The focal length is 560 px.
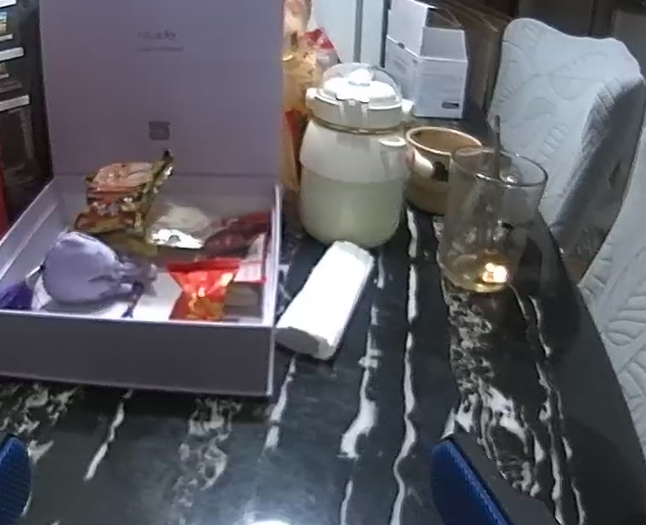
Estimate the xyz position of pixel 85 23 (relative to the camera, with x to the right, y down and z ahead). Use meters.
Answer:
(-0.205, -0.218, 0.434)

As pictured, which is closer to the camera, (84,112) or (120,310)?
(120,310)

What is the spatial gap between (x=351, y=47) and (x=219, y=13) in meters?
0.72

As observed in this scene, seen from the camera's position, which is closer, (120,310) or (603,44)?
(120,310)

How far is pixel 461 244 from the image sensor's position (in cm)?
47.5

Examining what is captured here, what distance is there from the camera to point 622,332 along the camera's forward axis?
0.47m

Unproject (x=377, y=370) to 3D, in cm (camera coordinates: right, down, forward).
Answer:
(4.0, 7.6, 39.2)

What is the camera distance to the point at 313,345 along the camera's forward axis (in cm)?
39.2

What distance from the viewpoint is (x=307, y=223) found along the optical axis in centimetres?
52.2

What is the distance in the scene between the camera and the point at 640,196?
47.4 centimetres

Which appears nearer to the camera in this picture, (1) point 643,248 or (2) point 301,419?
(2) point 301,419

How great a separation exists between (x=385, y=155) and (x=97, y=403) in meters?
0.30

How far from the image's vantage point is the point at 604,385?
0.40m

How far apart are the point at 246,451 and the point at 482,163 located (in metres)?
0.32

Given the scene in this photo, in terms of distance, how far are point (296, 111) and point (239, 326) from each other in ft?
0.81

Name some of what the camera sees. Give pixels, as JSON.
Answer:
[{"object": "glass cup", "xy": [487, 220]}]

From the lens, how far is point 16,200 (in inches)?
19.70

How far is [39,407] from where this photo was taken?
0.33 meters
